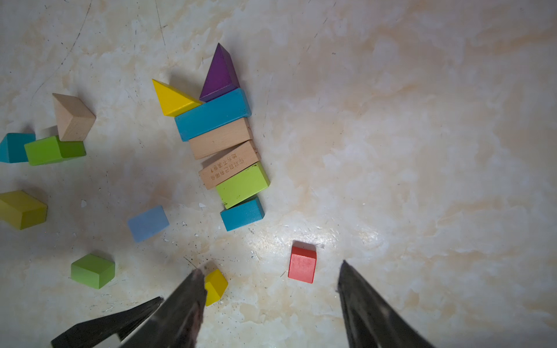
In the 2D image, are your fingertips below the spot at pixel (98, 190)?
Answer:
yes
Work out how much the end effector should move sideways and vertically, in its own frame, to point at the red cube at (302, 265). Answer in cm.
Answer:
right by 3.4 cm, down by 11.0 cm
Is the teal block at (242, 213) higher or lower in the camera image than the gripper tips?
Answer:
higher
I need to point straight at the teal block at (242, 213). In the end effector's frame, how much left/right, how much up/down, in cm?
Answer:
left by 3.9 cm, down by 6.4 cm
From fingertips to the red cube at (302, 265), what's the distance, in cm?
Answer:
15.1 cm
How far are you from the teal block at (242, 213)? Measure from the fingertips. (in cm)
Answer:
14.9 cm
